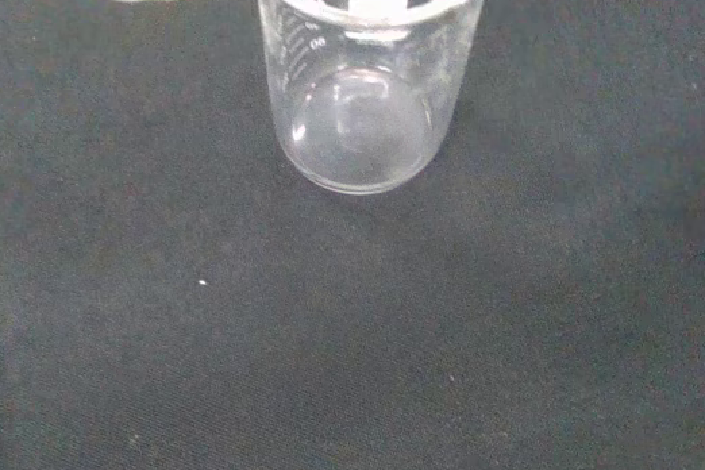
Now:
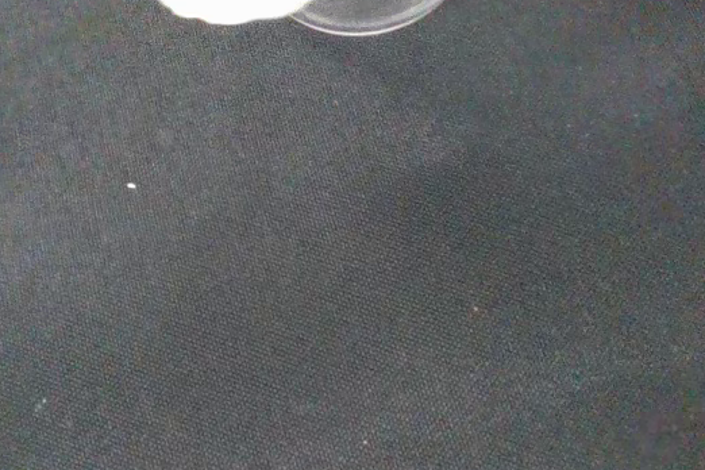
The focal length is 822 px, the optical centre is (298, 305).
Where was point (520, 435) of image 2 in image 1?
[483, 469]
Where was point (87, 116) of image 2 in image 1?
[170, 231]
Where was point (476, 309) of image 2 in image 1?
[452, 378]
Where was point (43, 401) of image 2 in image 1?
[136, 437]
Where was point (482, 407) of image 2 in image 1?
[456, 448]
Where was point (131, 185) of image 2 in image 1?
[202, 282]
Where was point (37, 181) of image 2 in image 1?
[132, 276]
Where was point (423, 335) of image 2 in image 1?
[414, 395]
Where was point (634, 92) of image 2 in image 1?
[564, 228]
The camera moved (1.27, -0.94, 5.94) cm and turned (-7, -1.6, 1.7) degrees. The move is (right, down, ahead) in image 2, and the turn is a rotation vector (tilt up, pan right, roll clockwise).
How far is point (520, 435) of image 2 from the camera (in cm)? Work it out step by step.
Match in image 1: (483, 469)
Lens distortion: small
With the camera's turn undone = (483, 469) rotated by (7, 1.6, -1.7) degrees = (507, 362)
Shift in y = 362 - 435 = -73 px
Pixels from centre = 362 - 305 = 57 px
Depth = (focal length * move down - pixels from centre * move ahead) / shift = (822 * (-0.94) - 57 * 5.94) / (-73) = (-772.68 - 338.58) / (-73) = -1111.26 / (-73) = 15.2 cm
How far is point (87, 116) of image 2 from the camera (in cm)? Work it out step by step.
Match in image 1: (170, 231)
Lens distortion: small
With the camera's turn undone = (170, 231) rotated by (7, 1.6, -1.7) degrees = (188, 132)
Shift in x = 188 - 87 = 101 px
Pixels from centre = 188 - 298 = -110 px
Depth = (focal length * move right - pixels from centre * move ahead) / shift = (822 * 1.27 - (-110) * 5.94) / 101 = (1043.94 - (-653.4)) / 101 = 1697.34 / 101 = 16.8 cm
